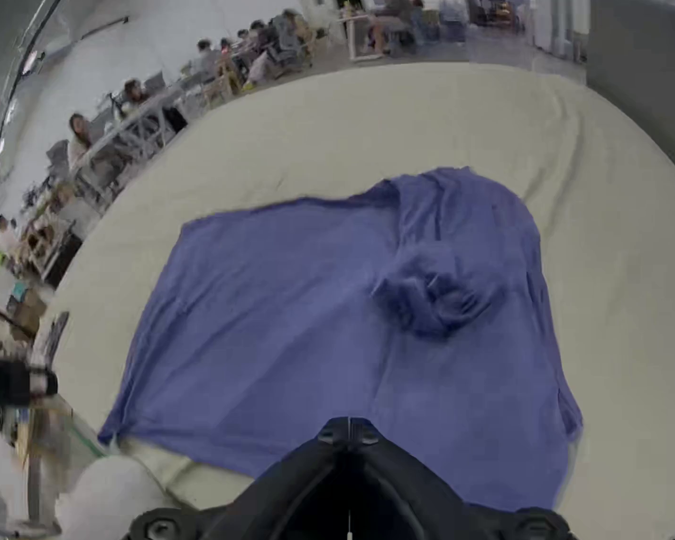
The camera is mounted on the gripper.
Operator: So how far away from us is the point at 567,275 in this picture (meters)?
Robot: 0.233
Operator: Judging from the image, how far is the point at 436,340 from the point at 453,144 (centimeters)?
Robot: 37.9
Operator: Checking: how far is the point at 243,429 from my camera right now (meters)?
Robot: 0.224
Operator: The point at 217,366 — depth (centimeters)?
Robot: 27.4
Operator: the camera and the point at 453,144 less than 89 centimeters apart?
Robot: yes
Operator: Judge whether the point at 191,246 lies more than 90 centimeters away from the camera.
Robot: no
